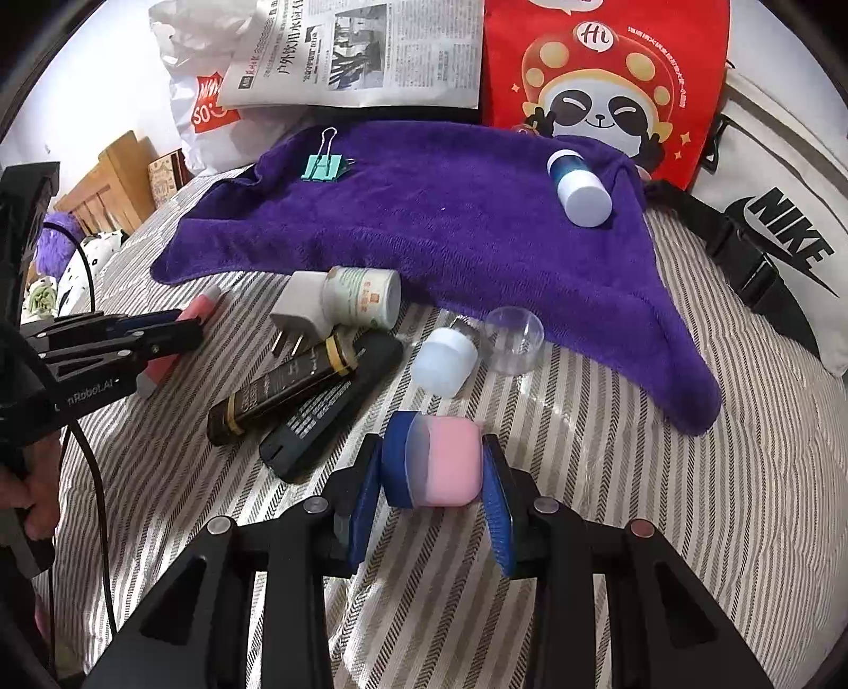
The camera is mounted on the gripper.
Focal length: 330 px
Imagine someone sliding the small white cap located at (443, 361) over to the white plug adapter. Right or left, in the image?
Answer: left
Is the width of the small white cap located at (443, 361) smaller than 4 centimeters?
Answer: yes
